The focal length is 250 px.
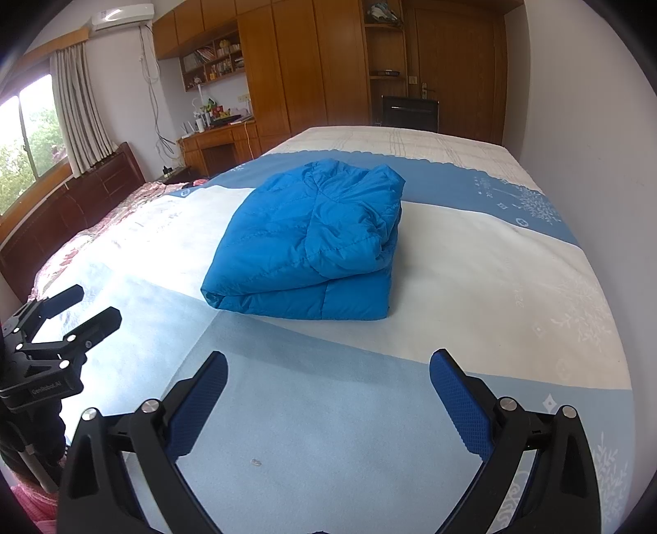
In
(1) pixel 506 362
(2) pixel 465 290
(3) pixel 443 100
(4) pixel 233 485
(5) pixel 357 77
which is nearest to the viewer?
(4) pixel 233 485

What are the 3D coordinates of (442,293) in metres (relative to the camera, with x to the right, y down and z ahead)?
(0.146, 0.019, 0.297)

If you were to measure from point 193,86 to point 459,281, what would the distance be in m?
3.484

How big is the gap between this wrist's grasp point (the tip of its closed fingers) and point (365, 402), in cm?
11.2

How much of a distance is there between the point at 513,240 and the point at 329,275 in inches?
14.15

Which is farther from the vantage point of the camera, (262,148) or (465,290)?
(262,148)

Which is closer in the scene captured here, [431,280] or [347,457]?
[347,457]

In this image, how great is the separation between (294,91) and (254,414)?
235.0 cm

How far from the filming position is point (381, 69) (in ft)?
5.150

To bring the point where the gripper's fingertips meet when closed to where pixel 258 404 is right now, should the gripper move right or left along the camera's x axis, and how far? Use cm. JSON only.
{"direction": "left", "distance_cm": 6.7}

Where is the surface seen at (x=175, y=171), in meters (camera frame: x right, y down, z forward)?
(-1.652, -1.172, 2.197)

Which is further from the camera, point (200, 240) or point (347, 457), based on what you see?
point (200, 240)

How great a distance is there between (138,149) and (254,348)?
288.6 cm

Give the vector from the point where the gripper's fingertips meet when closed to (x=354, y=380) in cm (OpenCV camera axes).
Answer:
(2.4, 5.8, 9.4)

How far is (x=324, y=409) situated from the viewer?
20.3 cm

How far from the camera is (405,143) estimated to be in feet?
2.601

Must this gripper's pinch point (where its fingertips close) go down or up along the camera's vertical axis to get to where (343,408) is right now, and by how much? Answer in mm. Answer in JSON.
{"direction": "down", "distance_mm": 78}

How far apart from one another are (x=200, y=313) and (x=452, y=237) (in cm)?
40.2

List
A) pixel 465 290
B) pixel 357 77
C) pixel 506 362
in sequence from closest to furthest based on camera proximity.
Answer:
pixel 506 362, pixel 465 290, pixel 357 77

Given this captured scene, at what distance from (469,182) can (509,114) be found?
2.146m

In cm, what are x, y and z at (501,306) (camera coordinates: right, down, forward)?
(22.5, 3.6, 27.1)

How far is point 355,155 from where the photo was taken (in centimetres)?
71.0

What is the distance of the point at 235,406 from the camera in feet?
0.690

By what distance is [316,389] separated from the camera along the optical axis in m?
0.217

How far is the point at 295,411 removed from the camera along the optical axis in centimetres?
20.3

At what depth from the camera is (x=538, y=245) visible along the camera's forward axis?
0.346 m

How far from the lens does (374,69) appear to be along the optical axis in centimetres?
157.3
